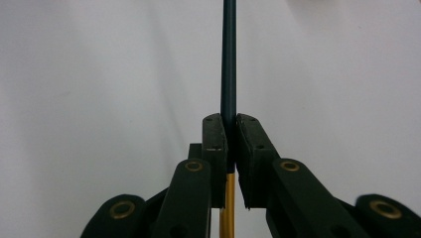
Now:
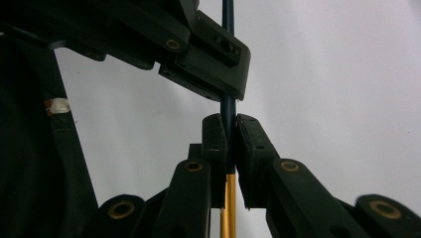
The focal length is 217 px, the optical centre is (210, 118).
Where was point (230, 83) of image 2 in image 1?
moved
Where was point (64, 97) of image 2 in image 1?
out of view
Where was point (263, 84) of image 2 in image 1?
[178, 68]
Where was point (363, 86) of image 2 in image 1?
[265, 72]
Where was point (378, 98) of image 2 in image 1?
[278, 81]
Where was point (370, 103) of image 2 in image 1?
[272, 85]
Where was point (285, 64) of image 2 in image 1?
[197, 51]
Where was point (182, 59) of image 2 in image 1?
moved
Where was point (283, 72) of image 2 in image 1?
[196, 58]
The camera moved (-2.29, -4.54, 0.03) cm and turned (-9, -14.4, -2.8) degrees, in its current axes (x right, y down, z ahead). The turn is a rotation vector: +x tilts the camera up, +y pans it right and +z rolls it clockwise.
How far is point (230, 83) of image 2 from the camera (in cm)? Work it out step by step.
Same point in image 1: it moved, so can't triangulate
Depth by eye ~ 9.6 cm
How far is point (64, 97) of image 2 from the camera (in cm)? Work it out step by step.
Same point in image 1: out of view, so can't triangulate
Depth by eye ~ 20.3 cm
